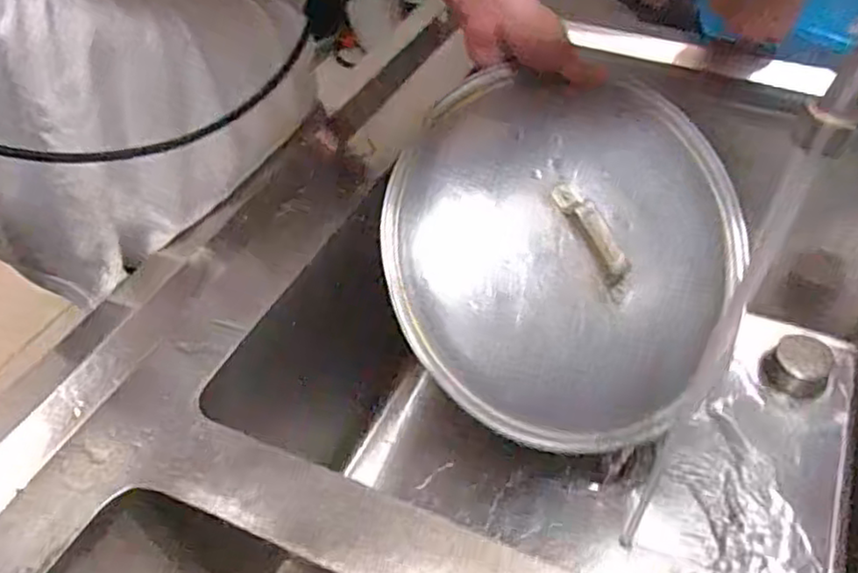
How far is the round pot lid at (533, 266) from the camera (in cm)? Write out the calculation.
Opposite edges: (548, 80), (550, 453)
Real size: about 32.5 cm
Size in the image = sqrt((550 - 548)^2 + (453 - 80)^2) = 373 px
Focal length: about 670 px
Depth = focal length * real size / size in the image = 670 * 32.5 / 373 = 58.4 cm
